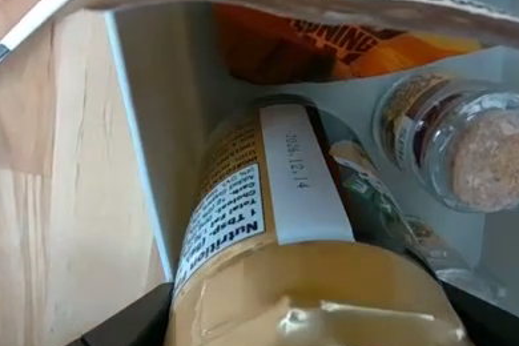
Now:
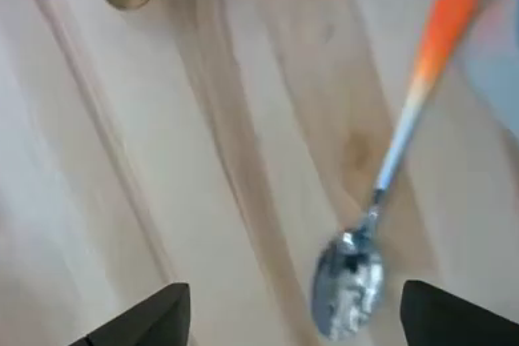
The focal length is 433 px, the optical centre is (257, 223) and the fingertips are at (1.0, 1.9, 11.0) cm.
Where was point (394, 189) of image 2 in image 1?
[23, 55]
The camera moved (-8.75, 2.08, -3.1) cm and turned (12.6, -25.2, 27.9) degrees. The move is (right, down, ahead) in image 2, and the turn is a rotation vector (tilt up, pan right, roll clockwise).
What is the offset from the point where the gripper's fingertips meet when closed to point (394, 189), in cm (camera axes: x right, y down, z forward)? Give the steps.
Same point in image 1: (23, 55)
Lens distortion: small
Corrected for the turn = (23, 55) rotated by (-12.6, 25.2, -27.9) degrees = (211, 235)
Disparity in x = 211 − 394 = -183 px
Pixels from centre = 211 − 257 = -46 px
Depth = (focal length × move right − pixels from centre × move ahead) ÷ disparity = (433 × (-8.75) − (-46) × (-3.1)) ÷ (-183) = (-3788.75 − 142.6) ÷ (-183) = -3931.35 ÷ (-183) = 21.5 cm
Right of the camera = (x − centre x) × depth ÷ focal length = (394 − 257) × 21.5 ÷ 433 = 6.8 cm
Down from the camera = (y − centre y) × depth ÷ focal length = (189 − 223) × 21.5 ÷ 433 = -1.7 cm
From the fingertips = (right, down, depth) − fingertips = (6.8, -1.7, 21.5) − (1.0, 1.9, 11.0) = (5.8, -3.6, 10.5) cm
Between the fingers? no
